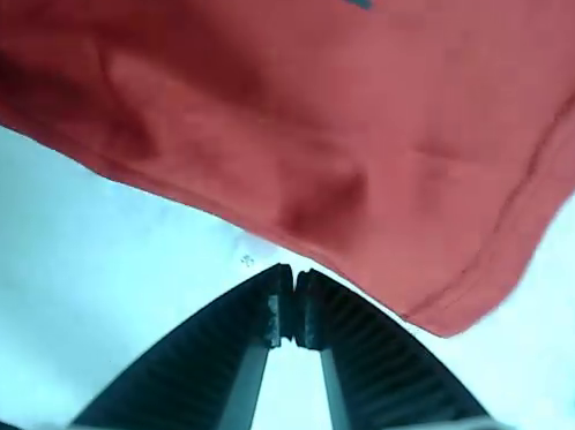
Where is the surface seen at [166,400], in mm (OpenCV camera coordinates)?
(-20, 31, 90)

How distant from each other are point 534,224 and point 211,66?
0.112 metres

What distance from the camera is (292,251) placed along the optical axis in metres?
0.180

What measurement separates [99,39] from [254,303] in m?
0.090

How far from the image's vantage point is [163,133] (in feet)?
0.530

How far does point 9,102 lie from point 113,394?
0.360 ft

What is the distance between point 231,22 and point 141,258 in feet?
0.305

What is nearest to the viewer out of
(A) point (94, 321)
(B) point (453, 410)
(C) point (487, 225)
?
(B) point (453, 410)

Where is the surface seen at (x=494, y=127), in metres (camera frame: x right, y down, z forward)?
(0.060, -0.026, 0.148)

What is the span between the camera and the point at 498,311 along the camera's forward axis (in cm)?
18.6

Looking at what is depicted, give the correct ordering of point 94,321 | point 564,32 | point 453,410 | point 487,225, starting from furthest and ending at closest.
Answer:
point 94,321 > point 487,225 > point 564,32 > point 453,410

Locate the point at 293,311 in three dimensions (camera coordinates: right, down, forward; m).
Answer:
(0.002, 0.024, 0.129)

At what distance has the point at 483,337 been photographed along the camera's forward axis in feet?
0.635

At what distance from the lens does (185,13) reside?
0.478 ft

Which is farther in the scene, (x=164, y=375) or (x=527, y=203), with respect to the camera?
(x=527, y=203)

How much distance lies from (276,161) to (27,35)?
0.080 m

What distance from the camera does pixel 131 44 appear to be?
0.152 meters

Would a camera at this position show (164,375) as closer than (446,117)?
Yes

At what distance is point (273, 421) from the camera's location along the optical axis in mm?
239

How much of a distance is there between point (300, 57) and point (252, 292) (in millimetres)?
68

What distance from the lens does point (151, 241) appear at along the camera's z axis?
0.189 m

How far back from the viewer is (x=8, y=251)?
0.659 feet
